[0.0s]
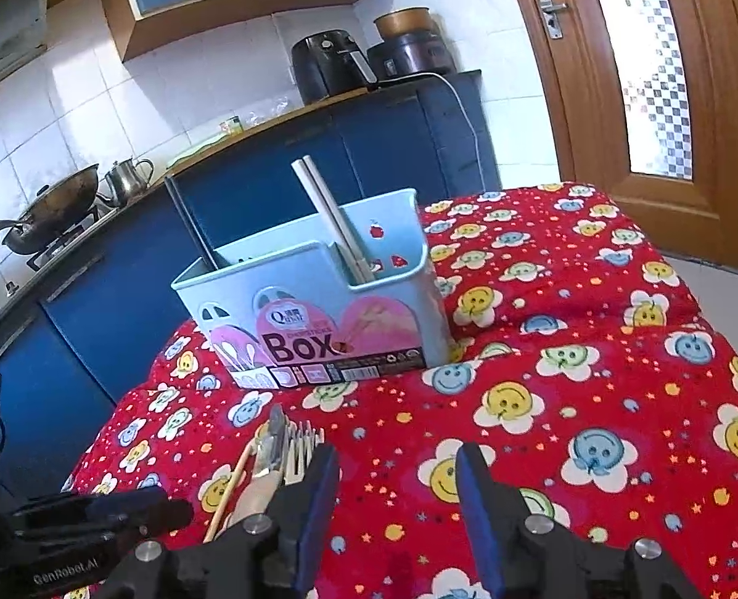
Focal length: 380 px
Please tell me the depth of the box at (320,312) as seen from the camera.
24cm.
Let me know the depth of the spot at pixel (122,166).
94cm.
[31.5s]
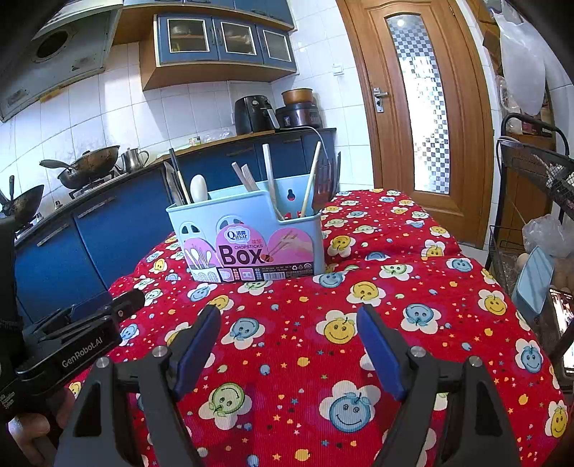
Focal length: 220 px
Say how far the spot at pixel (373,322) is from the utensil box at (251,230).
18cm.
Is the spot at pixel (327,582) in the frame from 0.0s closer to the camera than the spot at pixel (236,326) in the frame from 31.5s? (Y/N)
Y.
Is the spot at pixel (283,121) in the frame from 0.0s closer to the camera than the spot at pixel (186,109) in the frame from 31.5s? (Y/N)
Y.
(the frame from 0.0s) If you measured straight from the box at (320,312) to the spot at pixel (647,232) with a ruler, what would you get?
148cm.
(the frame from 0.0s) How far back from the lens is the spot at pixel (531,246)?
34cm.
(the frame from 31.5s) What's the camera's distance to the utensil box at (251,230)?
24cm.
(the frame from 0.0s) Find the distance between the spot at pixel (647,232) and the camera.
117cm.
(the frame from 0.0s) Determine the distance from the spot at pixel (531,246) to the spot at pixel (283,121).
73cm.
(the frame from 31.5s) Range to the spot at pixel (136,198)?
63cm.
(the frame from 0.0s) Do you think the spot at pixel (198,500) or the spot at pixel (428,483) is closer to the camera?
The spot at pixel (428,483).
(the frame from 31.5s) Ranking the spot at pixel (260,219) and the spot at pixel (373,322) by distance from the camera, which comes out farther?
The spot at pixel (260,219).
